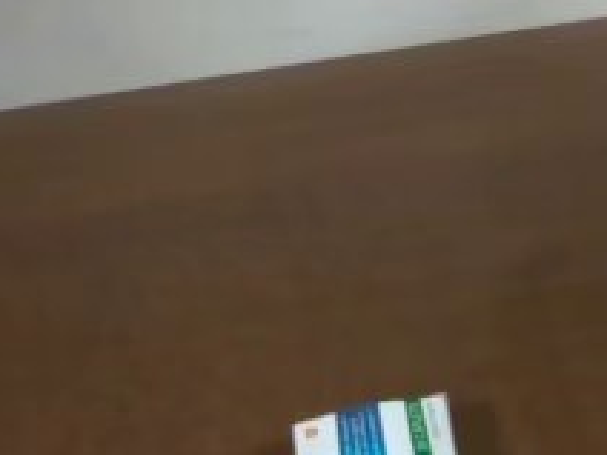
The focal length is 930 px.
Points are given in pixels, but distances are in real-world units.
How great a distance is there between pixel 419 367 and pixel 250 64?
1.030ft

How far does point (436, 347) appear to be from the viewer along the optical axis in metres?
0.37

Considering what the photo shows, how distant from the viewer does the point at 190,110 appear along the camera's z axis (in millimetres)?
586

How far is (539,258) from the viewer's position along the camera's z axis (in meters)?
0.40

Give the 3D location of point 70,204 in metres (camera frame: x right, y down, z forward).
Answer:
(-0.120, -0.013, 0.514)

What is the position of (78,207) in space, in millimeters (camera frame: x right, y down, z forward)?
(-115, -12, 512)

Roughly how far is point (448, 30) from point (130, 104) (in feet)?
0.69

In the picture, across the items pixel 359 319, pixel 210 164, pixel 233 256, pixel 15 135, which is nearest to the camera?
pixel 359 319

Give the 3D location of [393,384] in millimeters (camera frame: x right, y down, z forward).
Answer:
(35, 59, 355)

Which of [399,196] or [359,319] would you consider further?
[399,196]

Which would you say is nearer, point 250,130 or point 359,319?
point 359,319

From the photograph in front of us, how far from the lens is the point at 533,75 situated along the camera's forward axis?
1.778ft

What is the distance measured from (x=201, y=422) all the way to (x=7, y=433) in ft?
0.25

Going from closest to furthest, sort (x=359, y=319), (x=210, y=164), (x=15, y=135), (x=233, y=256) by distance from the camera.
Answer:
(x=359, y=319), (x=233, y=256), (x=210, y=164), (x=15, y=135)

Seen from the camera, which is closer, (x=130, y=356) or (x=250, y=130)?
(x=130, y=356)

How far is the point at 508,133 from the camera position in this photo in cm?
49.2

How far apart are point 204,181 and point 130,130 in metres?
0.09

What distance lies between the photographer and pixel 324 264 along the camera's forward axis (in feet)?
1.40

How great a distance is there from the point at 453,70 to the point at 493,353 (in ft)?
0.85

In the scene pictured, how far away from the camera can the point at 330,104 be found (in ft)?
1.84

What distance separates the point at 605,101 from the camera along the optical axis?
0.50 meters

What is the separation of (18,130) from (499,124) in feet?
0.98

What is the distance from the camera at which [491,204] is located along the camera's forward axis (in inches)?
17.26
